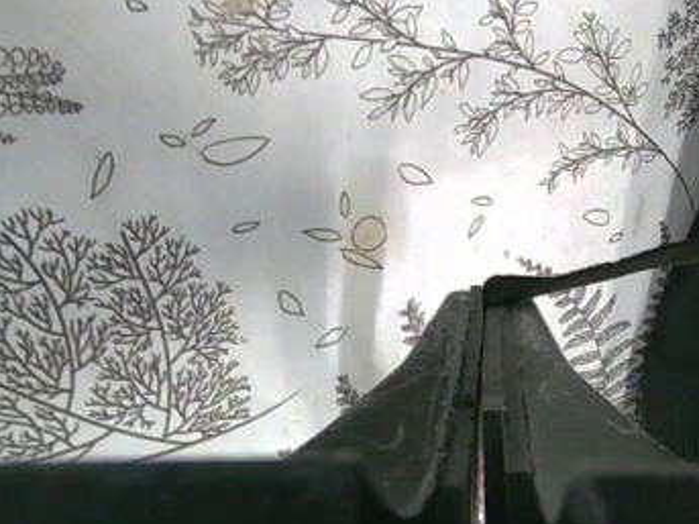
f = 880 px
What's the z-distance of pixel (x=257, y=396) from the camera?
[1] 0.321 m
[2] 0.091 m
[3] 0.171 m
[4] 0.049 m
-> 3
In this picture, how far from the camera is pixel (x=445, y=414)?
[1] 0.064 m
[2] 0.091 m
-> 2
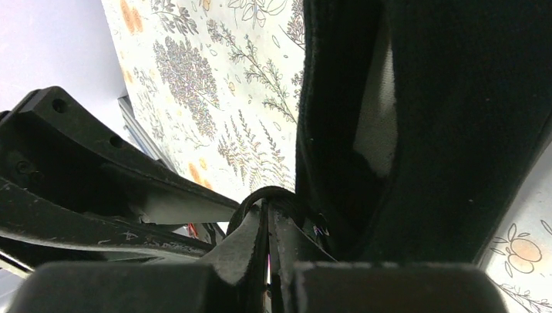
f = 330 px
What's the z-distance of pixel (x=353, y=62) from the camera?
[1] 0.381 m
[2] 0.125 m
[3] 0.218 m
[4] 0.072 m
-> 2
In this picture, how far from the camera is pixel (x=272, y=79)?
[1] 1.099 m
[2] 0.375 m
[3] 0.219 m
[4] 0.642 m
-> 3
